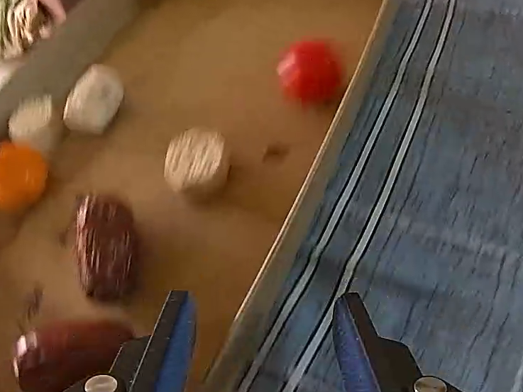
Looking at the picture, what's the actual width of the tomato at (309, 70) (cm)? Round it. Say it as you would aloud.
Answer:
three centimetres
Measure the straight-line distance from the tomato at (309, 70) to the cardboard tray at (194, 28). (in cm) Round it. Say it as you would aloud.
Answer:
eleven centimetres
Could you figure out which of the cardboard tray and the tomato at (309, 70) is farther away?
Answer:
the cardboard tray
